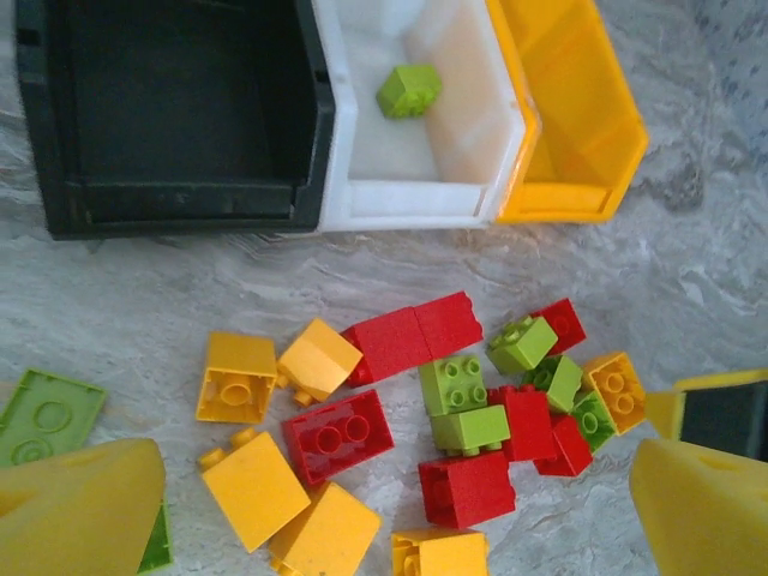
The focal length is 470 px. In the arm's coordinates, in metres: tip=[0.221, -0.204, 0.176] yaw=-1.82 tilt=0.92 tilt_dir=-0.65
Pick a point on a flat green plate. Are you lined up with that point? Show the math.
Flat green plate: at (48, 414)
Going straight down, the gripper lands at: (257, 470)
Gap right in the image ≈ -0.085 m
Gap up in the image ≈ 0.021 m
Image right, in the arm's axes = (cos(yaw), sin(yaw)) = (cos(-1.82), sin(-1.82)) = (-0.247, -0.969)
Image up, in the arm's axes = (-sin(yaw), cos(yaw)) = (0.969, -0.247)
Move = gap right * image right + gap up * image up = -0.085 * (-0.247, -0.969) + 0.021 * (0.969, -0.247) = (0.041, 0.077) m
New position = tip + move = (0.221, -0.204) + (0.041, 0.077) = (0.262, -0.127) m
Distance to move = sqrt(0.041^2 + 0.077^2) = 0.087 m
Lined up (within 0.02 m)? 0.087 >= 0.02, so no
